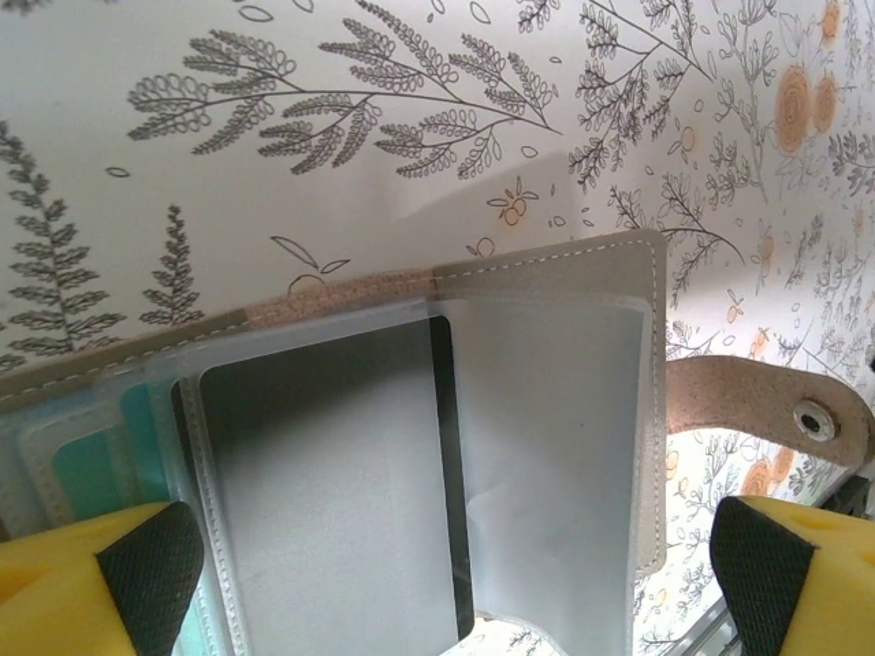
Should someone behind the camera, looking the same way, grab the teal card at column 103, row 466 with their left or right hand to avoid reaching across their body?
left

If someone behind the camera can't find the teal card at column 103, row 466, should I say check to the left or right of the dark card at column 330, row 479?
left

